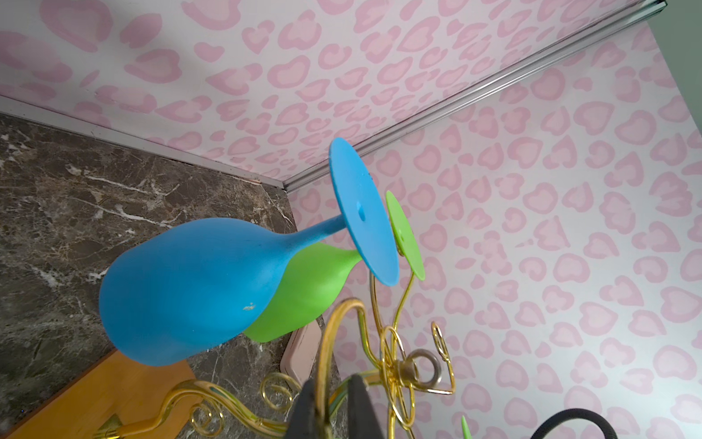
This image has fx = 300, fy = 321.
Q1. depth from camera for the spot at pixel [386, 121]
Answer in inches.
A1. 31.4 inches

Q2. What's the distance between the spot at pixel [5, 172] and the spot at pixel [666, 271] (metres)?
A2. 1.137 metres

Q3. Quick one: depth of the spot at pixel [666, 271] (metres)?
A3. 0.706 metres

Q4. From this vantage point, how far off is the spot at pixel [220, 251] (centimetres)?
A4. 16.1 centimetres

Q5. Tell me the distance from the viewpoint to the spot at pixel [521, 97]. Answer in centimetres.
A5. 78.2 centimetres

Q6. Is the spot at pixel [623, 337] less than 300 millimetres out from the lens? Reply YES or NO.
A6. NO

